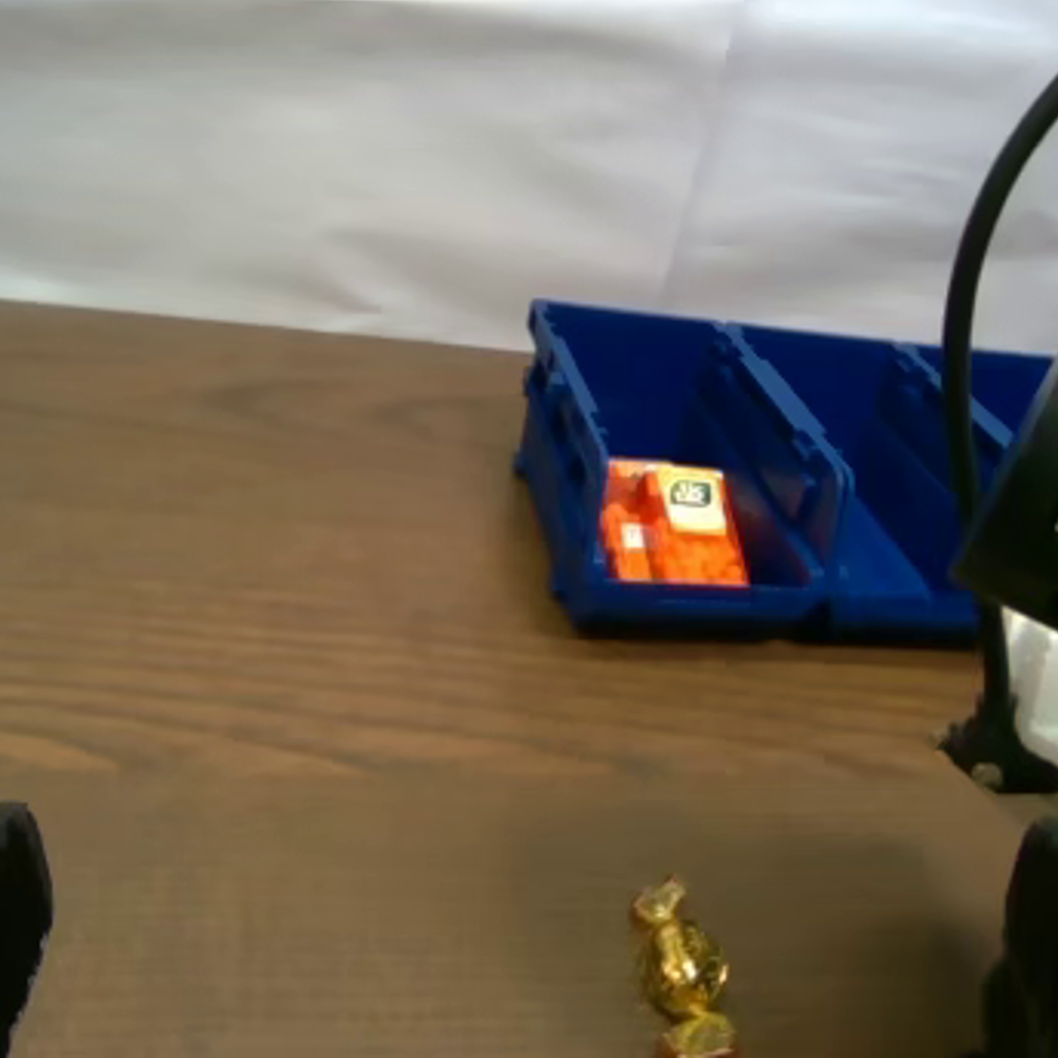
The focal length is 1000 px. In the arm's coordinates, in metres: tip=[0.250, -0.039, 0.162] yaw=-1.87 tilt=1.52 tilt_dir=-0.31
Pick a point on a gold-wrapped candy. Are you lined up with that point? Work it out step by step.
Gold-wrapped candy: pixel (684, 967)
Where the gripper would land if lowered vertically: below the picture
Error right in the picture ~ 0.069 m
Error up in the picture ~ 0.108 m
Picture right, in the arm's axes = (cos(yaw), sin(yaw)) = (cos(-1.87), sin(-1.87)) = (-0.295, -0.956)
Picture up, in the arm's axes = (-sin(yaw), cos(yaw)) = (0.956, -0.295)
Move = error right * picture right + error up * picture up = 0.069 * (-0.295, -0.956) + 0.108 * (0.956, -0.295) = (0.083, -0.098) m
Goal = tip + move = (0.250, -0.039) + (0.083, -0.098) = (0.333, -0.137) m
Length of the move = sqrt(0.083**2 + (-0.098)**2) = 0.128 m
Lined up (within 0.02 m)? 0.128 >= 0.02, so no
